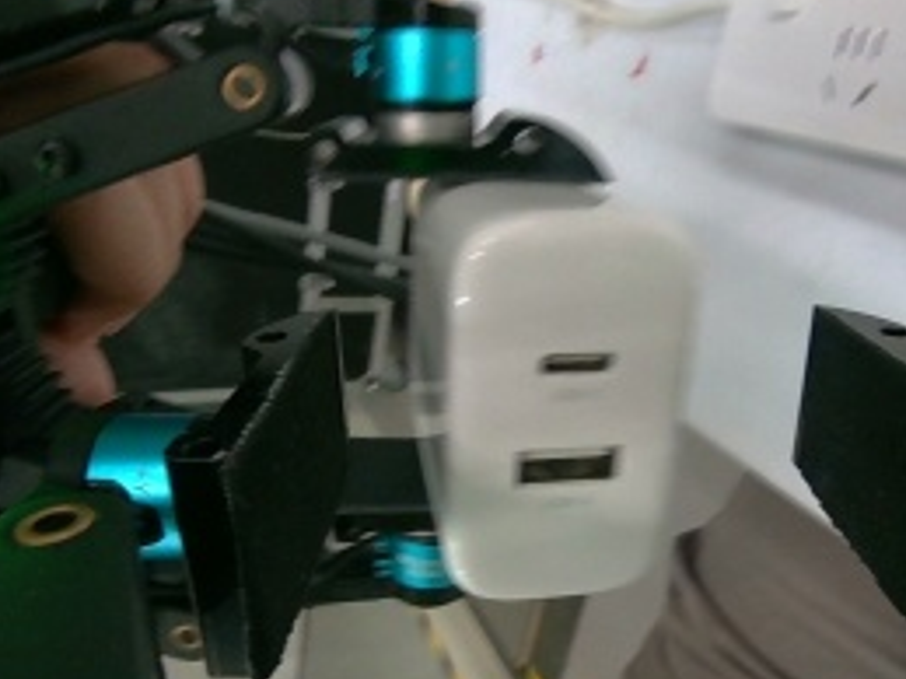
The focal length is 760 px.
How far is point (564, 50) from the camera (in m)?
0.417
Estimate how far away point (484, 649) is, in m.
1.999
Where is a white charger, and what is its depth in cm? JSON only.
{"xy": [554, 271], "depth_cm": 8.4}
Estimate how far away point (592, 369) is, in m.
0.089
